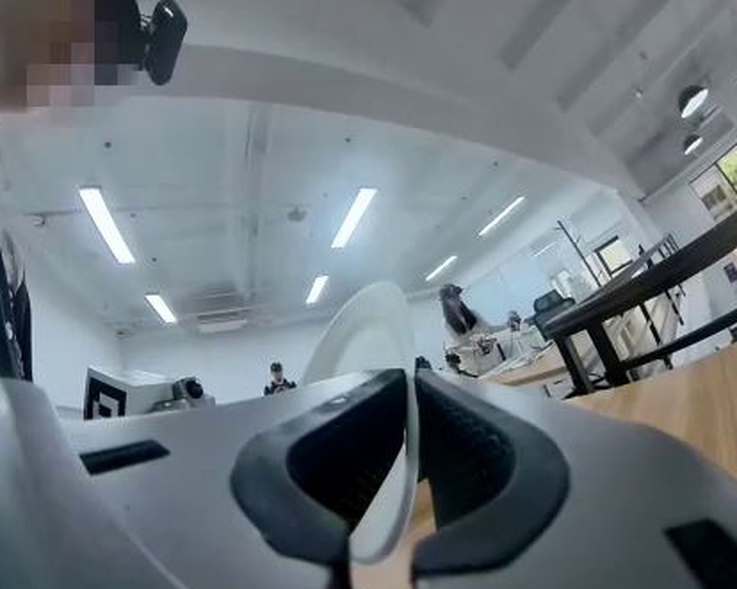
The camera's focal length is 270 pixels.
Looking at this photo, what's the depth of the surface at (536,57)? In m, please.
That's 2.064 m.
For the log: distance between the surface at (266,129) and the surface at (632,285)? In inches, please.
Around 114.5 in.
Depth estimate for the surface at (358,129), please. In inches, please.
Its depth is about 107.4 in.
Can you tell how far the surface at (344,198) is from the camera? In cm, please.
That's 379.8 cm.
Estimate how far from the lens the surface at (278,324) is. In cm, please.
Looks like 612.3 cm.
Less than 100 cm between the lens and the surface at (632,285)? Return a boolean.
true
